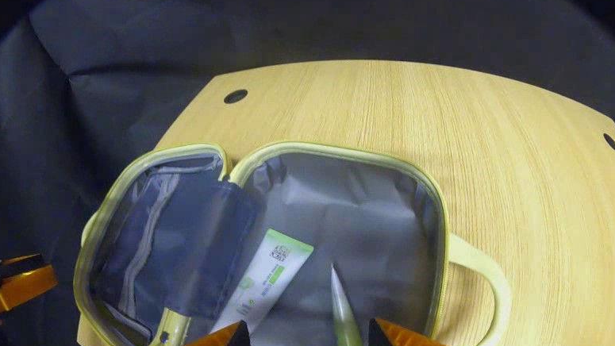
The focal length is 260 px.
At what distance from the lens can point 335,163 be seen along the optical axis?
0.281 metres

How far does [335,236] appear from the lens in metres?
0.271

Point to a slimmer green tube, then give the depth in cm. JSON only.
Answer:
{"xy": [344, 323], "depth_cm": 19.7}

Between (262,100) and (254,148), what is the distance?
0.148 metres

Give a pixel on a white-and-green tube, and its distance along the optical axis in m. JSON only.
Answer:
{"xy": [266, 279], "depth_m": 0.243}

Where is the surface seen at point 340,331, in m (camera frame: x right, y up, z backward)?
(0.033, -0.164, -0.193)

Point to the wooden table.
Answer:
(547, 188)

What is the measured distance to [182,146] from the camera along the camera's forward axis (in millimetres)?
339

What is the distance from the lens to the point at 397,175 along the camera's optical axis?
0.250 m

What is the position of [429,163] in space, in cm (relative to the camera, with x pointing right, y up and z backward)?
(16.0, 2.0, -31.2)

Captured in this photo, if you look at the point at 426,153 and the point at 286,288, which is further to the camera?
the point at 426,153

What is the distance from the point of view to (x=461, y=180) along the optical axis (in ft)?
0.936

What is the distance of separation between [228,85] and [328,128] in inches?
12.92

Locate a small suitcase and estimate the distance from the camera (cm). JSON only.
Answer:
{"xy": [340, 188], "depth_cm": 29.5}

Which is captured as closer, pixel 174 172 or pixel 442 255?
pixel 442 255

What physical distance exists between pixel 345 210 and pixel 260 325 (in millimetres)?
174

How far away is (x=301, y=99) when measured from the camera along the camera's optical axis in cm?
45.6

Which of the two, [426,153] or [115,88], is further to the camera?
[115,88]

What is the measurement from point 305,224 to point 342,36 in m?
0.431

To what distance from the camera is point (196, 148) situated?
329 millimetres

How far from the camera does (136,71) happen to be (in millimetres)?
533
